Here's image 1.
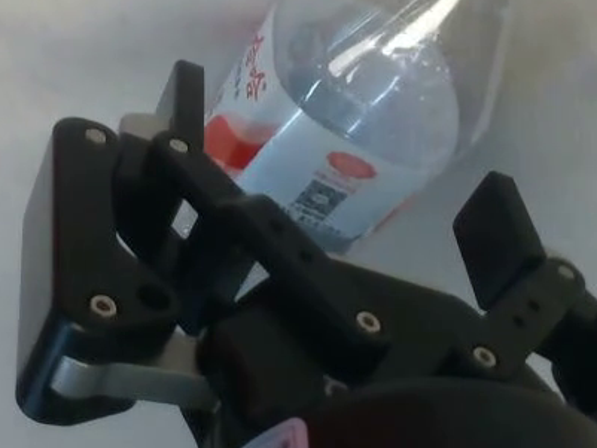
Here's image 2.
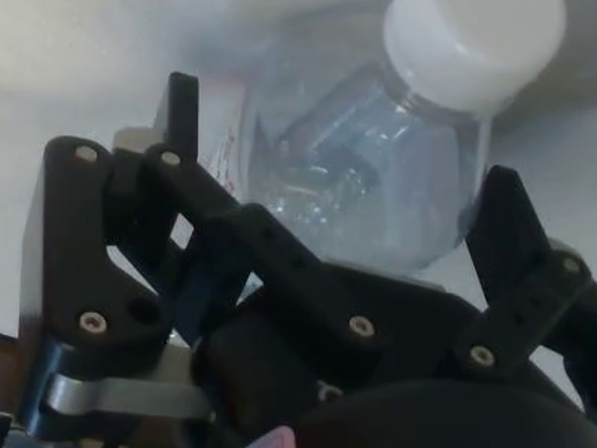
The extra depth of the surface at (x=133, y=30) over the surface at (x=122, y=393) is 4.4 in.
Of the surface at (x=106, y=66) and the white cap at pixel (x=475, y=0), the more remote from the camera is the surface at (x=106, y=66).
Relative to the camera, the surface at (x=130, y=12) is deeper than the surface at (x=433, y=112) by 1.9 in.
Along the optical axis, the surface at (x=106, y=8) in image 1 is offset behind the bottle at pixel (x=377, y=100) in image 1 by 2.2 in.
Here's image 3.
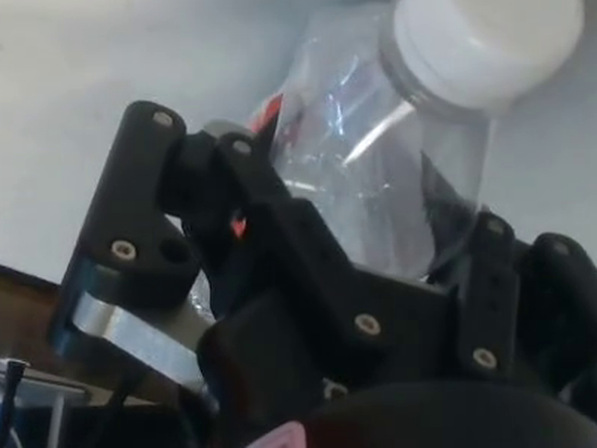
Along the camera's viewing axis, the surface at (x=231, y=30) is 11.7 in out.
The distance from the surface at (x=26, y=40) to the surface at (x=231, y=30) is 3.1 in.
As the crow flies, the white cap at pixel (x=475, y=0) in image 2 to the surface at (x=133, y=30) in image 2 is 4.4 in.
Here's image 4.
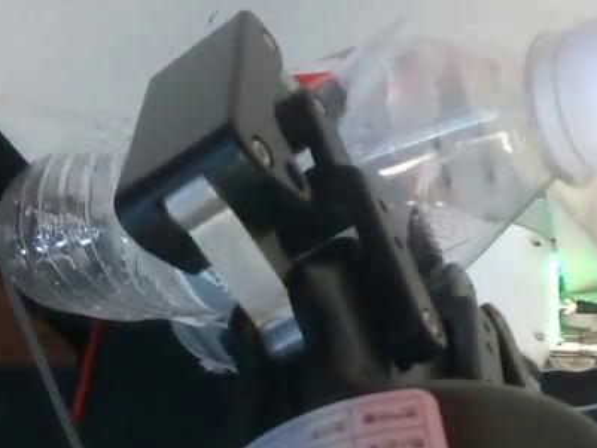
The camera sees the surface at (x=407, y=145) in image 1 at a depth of 9.5 in.
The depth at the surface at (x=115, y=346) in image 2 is 5.4 in.
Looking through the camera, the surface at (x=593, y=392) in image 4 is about 38.1 in away.
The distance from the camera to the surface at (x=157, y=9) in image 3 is 11.4 in.
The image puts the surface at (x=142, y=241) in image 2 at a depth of 7.5 in.
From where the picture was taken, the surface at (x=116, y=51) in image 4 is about 25.1 in away.
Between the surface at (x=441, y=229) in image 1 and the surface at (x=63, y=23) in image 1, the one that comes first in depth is the surface at (x=63, y=23) in image 1.
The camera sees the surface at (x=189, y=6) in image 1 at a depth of 11.3 in.
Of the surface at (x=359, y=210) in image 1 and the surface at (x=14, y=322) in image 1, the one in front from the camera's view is the surface at (x=359, y=210) in image 1.
